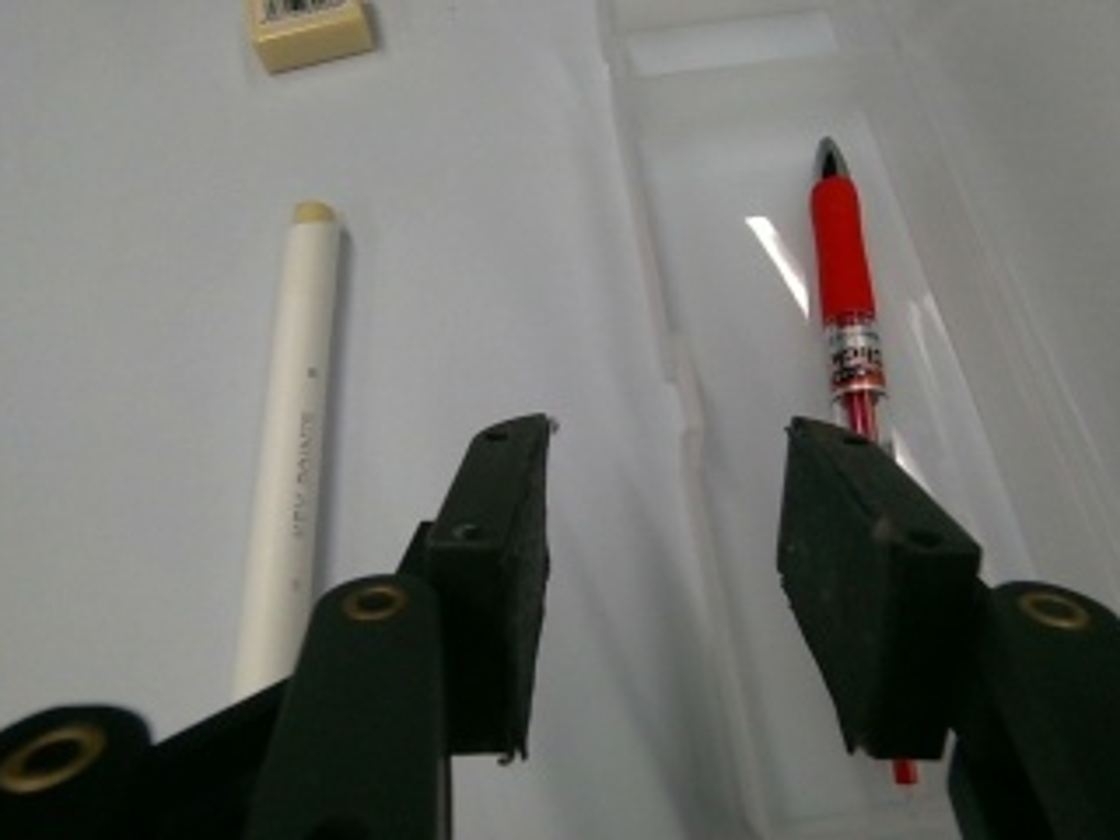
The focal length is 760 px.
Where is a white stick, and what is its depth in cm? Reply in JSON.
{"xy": [288, 435], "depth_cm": 16.3}
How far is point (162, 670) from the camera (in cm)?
15.5
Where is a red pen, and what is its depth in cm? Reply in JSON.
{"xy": [845, 278], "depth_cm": 17.2}
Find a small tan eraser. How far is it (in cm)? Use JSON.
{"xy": [313, 33], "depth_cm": 21.4}
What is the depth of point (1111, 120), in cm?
20.0
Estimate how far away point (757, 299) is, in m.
0.184
